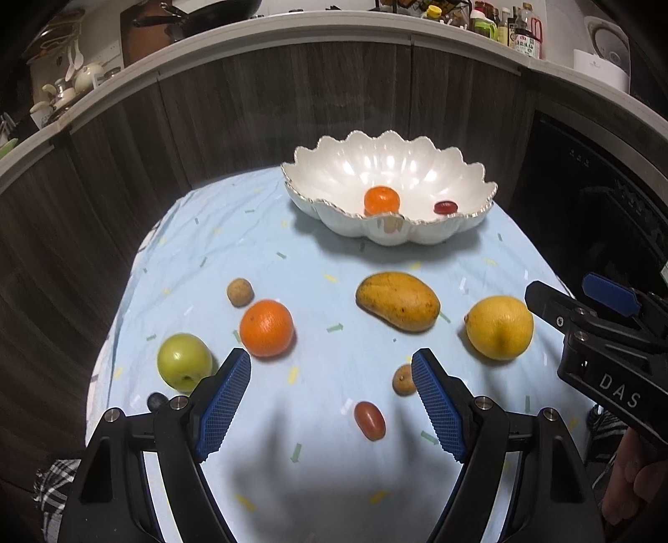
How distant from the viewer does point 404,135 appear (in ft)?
1.825

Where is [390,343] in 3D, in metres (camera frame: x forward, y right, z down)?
(0.210, 0.051, 0.050)

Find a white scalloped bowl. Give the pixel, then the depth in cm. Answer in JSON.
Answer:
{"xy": [317, 204], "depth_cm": 23.9}

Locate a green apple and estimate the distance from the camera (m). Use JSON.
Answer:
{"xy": [185, 360], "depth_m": 0.165}

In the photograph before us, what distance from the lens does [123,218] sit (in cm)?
59.1

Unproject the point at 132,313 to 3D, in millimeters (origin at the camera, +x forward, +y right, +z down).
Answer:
(236, -234, 35)

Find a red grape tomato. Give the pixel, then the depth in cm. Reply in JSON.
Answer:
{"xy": [370, 419], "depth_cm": 15.7}

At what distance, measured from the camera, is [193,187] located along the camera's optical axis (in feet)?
1.926

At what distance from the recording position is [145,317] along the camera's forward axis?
23.5cm

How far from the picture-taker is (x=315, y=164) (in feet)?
1.203

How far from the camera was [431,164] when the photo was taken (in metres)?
0.372

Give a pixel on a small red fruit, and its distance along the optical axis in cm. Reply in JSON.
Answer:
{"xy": [445, 206], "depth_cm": 31.1}

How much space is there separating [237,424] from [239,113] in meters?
0.599

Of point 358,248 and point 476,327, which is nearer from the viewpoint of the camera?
point 476,327

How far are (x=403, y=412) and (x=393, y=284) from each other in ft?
0.346

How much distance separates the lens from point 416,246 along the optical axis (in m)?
0.287

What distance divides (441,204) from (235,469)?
1.209 ft

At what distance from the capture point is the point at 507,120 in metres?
0.502

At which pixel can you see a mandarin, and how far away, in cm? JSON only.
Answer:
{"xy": [381, 199], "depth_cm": 29.4}

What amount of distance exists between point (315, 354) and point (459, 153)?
368 millimetres

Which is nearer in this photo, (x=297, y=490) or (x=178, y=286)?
(x=297, y=490)

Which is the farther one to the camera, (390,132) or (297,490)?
(390,132)

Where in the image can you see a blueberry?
[157,402]
